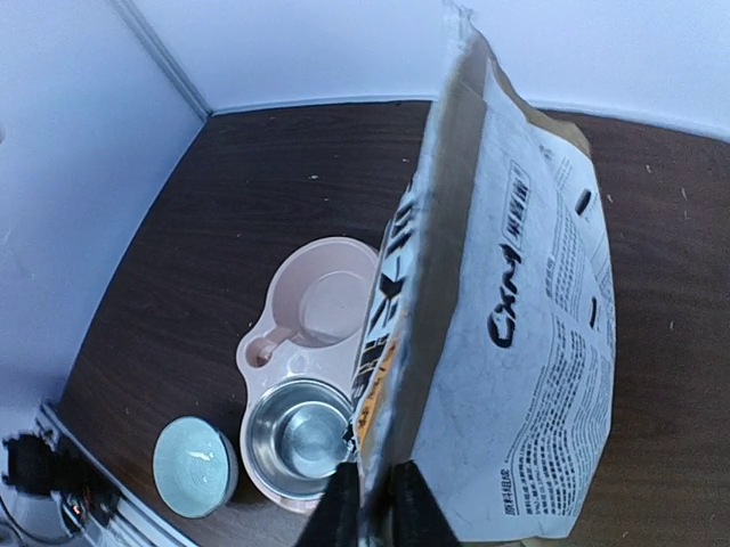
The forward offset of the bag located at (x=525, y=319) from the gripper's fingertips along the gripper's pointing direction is 2.4 inches.
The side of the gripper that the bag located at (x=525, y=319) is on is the right.
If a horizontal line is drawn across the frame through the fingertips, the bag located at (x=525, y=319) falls above it.
